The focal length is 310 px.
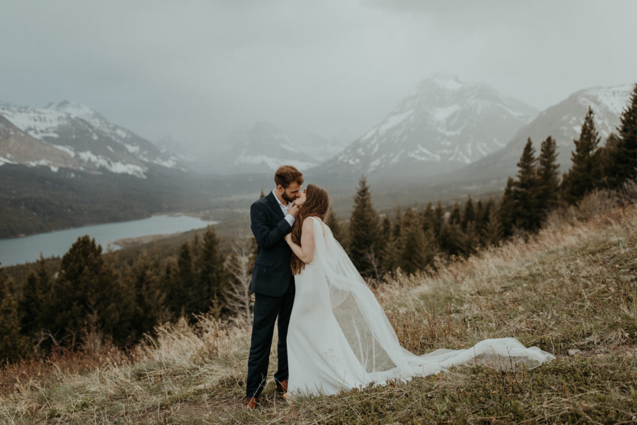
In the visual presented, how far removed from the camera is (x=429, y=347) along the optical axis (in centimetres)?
451

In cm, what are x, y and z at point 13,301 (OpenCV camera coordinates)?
(-1869, 546, 1889)

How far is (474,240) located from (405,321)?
2683cm

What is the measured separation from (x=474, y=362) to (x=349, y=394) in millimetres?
1436

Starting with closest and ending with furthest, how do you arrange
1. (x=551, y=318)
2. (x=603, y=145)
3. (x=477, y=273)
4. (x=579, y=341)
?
(x=579, y=341) < (x=551, y=318) < (x=477, y=273) < (x=603, y=145)

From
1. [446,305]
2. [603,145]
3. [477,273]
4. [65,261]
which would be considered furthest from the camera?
[603,145]

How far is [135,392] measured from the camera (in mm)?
4402

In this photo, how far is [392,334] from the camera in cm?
404

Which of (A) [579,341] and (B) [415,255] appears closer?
(A) [579,341]

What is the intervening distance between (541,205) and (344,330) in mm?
37836

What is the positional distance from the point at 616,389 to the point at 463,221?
154ft

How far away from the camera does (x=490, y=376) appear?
296cm

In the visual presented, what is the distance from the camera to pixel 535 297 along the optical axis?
5102mm

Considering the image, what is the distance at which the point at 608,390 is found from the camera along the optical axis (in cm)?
238

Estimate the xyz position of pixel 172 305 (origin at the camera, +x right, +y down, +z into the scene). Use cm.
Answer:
(-1668, 1060, 3519)

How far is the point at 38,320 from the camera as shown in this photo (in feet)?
76.5

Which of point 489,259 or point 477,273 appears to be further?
point 489,259

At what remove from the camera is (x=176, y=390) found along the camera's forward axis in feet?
14.2

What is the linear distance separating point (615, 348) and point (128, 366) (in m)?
7.15

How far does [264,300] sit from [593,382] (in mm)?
3263

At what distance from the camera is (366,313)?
4.04 meters

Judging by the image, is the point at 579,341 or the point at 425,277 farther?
the point at 425,277

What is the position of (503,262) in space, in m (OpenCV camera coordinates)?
(5.12, 1.38, 8.51)
